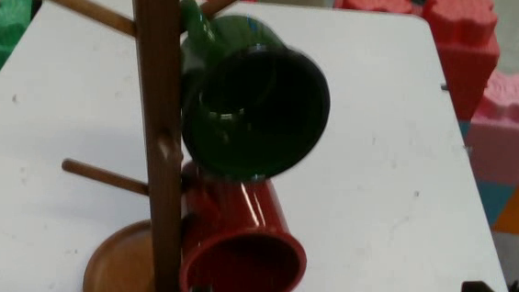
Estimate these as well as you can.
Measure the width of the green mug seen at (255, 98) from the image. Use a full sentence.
For the green mug seen at (255, 98), the width is 3.3 in.
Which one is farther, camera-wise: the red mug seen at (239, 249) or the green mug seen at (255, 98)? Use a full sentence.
Checking the red mug seen at (239, 249) against the green mug seen at (255, 98), the farther from the camera turns out to be the red mug.
